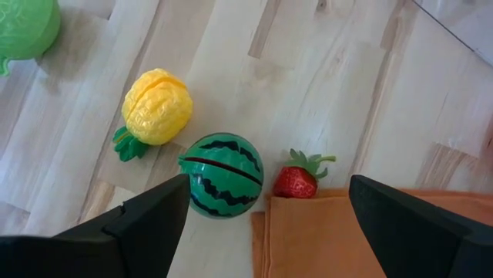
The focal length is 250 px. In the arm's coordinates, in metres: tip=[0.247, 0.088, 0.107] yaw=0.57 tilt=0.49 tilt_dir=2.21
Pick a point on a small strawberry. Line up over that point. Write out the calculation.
Small strawberry: pixel (296, 179)
Where the gripper would land: (266, 181)
Error right in the image ~ 0.023 m
Error up in the image ~ 0.001 m
Image right, in the arm's axes = (cos(yaw), sin(yaw)) = (cos(0.57), sin(0.57)) = (0.842, 0.540)
Image up, in the arm's axes = (-sin(yaw), cos(yaw)) = (-0.540, 0.842)
Move = error right * image right + error up * image up = 0.023 * (0.842, 0.540) + 0.001 * (-0.540, 0.842) = (0.019, 0.013) m
Target = tip + move = (0.247, 0.088) + (0.019, 0.013) = (0.266, 0.101) m
Distance to move = sqrt(0.019**2 + 0.013**2) = 0.023 m
Already lined up (within 0.02 m)? 0.023 >= 0.02, so no
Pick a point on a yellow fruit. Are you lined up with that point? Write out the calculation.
Yellow fruit: pixel (158, 108)
Where the gripper would land: (266, 181)
Error right in the image ~ -0.076 m
Error up in the image ~ 0.051 m
Image right, in the arm's axes = (cos(yaw), sin(yaw)) = (cos(0.57), sin(0.57)) = (0.842, 0.540)
Image up, in the arm's axes = (-sin(yaw), cos(yaw)) = (-0.540, 0.842)
Move = error right * image right + error up * image up = -0.076 * (0.842, 0.540) + 0.051 * (-0.540, 0.842) = (-0.092, 0.002) m
Target = tip + move = (0.247, 0.088) + (-0.092, 0.002) = (0.155, 0.090) m
Distance to move = sqrt((-0.092)**2 + 0.002**2) = 0.092 m
Lined up (within 0.02 m)? 0.092 >= 0.02, so no
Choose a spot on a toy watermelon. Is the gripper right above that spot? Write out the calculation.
Toy watermelon: pixel (223, 174)
Where the gripper would land: (266, 181)
Error right in the image ~ -0.028 m
Error up in the image ~ 0.005 m
Image right, in the arm's axes = (cos(yaw), sin(yaw)) = (cos(0.57), sin(0.57)) = (0.842, 0.540)
Image up, in the arm's axes = (-sin(yaw), cos(yaw)) = (-0.540, 0.842)
Move = error right * image right + error up * image up = -0.028 * (0.842, 0.540) + 0.005 * (-0.540, 0.842) = (-0.026, -0.011) m
Target = tip + move = (0.247, 0.088) + (-0.026, -0.011) = (0.221, 0.077) m
Distance to move = sqrt((-0.026)**2 + (-0.011)**2) = 0.028 m
Lined up (within 0.02 m)? 0.028 >= 0.02, so no
